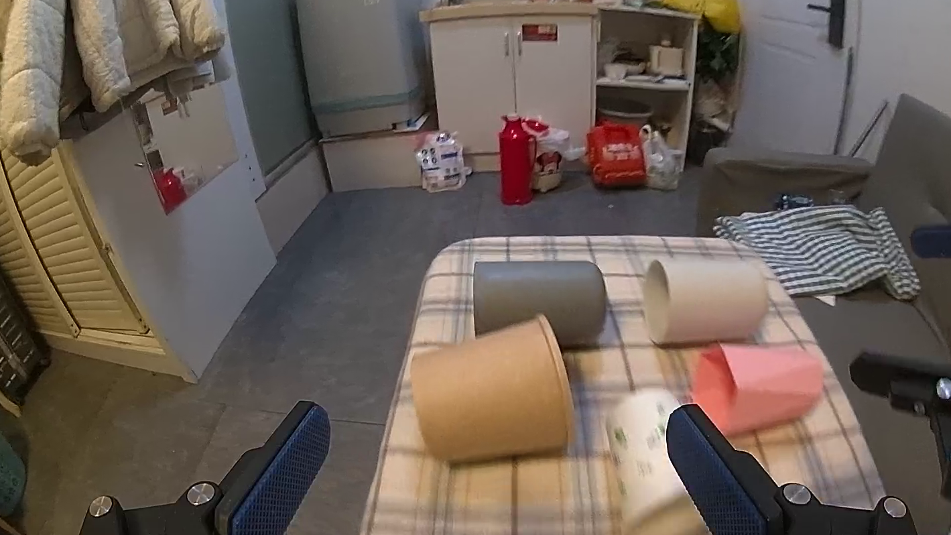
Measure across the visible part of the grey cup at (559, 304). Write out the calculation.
Physical span ~ 10.5 cm
Edge pixels: (472, 304), (608, 304)
Span in the image = 608 - 472 = 136 px
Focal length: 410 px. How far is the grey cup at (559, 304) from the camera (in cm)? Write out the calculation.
Distance = focal length * physical span / span in the image = 410 * 10.5 / 136 = 31.7 cm
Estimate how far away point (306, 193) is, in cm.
172.2
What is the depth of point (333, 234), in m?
1.58
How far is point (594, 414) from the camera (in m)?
0.29
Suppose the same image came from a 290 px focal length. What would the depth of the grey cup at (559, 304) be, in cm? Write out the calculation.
Distance = focal length * physical span / span in the image = 290 * 10.5 / 136 = 22.4 cm
